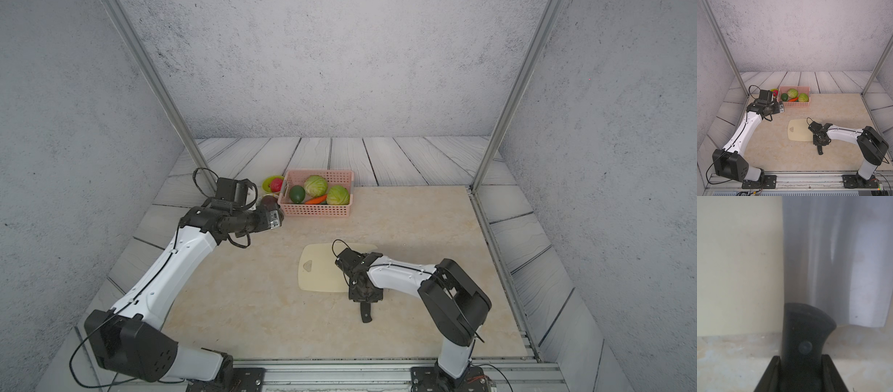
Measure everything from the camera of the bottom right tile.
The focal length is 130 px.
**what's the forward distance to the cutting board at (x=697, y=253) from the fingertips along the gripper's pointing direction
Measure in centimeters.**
1.1 cm

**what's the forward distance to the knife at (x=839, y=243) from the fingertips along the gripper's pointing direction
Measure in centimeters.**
1.6 cm

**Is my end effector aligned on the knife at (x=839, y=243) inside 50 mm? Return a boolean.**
false

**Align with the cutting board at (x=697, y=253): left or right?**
left

